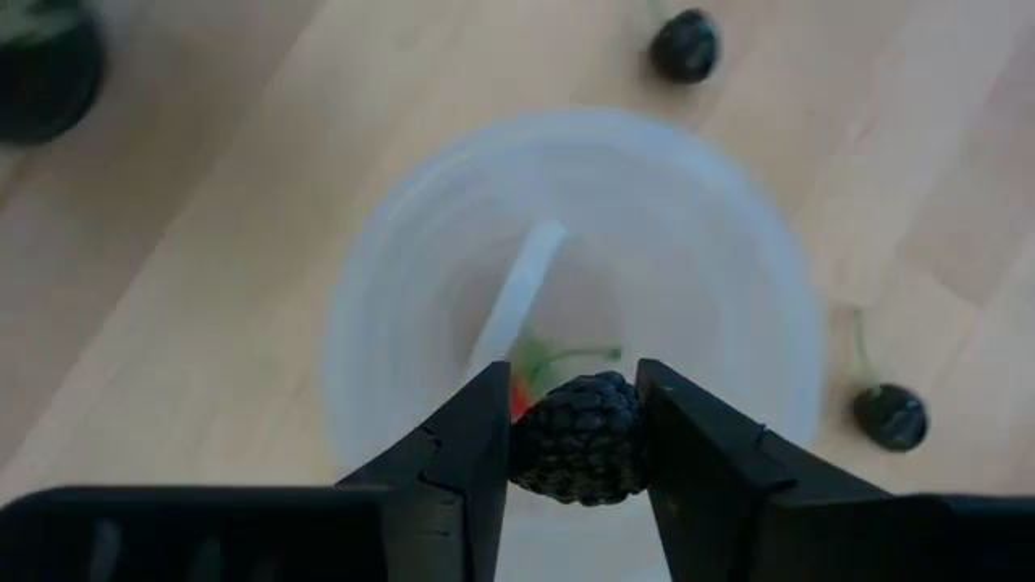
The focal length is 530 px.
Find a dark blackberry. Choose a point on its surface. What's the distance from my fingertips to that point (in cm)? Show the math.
Where the fingertips would meet: at (571, 388), depth ≈ 11.0 cm
Dark blackberry: at (578, 440), depth ≈ 9.1 cm
Ahead = object depth − fingertip depth = 9.1 − 11.0 = -1.9 cm
Right of the fingertips ≈ 0.0 cm
Down from the fingertips ≈ 0.6 cm
Straight-line distance = √(ahead² + right² + down²) = √((-1.9)² + 0.0² + 0.6²) = 2.0 cm
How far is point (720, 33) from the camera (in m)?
0.198
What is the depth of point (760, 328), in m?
0.202
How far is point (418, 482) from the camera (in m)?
0.060
